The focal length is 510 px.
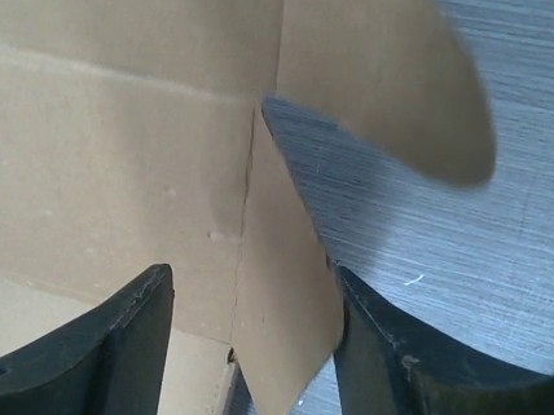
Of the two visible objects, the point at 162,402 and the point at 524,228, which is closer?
the point at 524,228

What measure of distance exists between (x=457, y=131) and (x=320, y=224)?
9.4 centimetres

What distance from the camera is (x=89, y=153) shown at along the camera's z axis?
0.292 metres

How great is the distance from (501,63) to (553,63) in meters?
0.024

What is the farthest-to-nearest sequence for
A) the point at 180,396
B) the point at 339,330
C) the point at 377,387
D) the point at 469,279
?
the point at 180,396
the point at 469,279
the point at 339,330
the point at 377,387

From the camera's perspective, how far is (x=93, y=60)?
0.273 metres

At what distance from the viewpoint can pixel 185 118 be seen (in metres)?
0.282

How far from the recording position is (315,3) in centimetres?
27.9

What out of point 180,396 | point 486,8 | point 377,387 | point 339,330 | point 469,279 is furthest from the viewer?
point 180,396

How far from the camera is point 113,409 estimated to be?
84mm

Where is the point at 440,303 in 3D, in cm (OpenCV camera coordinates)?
(9.5, 5.5, 29.8)

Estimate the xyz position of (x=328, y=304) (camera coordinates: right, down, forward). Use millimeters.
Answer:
(14, 27, 142)

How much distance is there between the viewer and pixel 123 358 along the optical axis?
9.1 centimetres

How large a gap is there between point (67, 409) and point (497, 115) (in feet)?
0.871

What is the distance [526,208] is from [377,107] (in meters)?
0.096

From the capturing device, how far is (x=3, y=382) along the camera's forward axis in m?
0.064

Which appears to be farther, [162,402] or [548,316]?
[162,402]

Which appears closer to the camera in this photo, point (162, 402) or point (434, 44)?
point (434, 44)

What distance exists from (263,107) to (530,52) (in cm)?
14.5

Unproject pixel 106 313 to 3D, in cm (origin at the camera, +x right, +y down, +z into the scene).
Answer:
(-3.5, 2.2, 10.2)

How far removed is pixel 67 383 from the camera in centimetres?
6.7

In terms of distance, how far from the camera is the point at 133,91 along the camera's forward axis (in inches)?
10.97

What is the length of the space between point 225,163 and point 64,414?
226mm
